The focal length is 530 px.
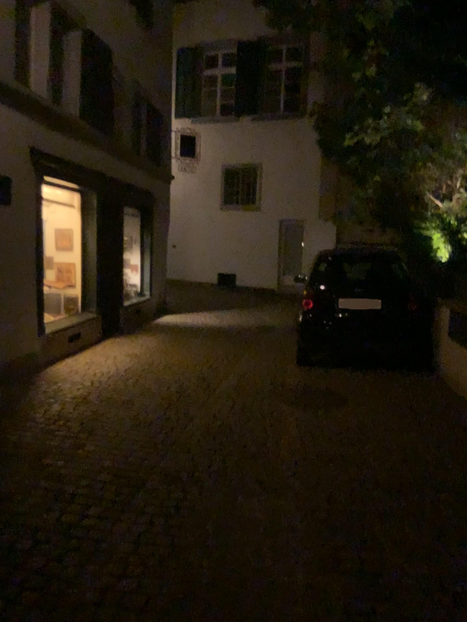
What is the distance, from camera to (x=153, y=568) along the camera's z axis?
8.09ft

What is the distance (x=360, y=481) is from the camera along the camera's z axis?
3455 mm

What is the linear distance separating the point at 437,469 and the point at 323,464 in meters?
0.78

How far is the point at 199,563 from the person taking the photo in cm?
250

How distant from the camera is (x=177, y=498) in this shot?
3178 millimetres

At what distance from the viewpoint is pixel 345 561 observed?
254cm

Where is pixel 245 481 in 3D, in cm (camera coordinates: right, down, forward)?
(9, 115, 341)

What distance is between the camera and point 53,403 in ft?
15.5

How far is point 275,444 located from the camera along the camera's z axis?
407 cm

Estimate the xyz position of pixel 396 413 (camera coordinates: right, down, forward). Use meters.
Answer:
(1.46, 0.97, 4.70)

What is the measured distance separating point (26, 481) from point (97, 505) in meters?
0.55

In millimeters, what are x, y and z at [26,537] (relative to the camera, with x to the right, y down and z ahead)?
(-1051, 1190, 2686)

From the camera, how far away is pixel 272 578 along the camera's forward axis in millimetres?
2406

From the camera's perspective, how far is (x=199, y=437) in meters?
4.21
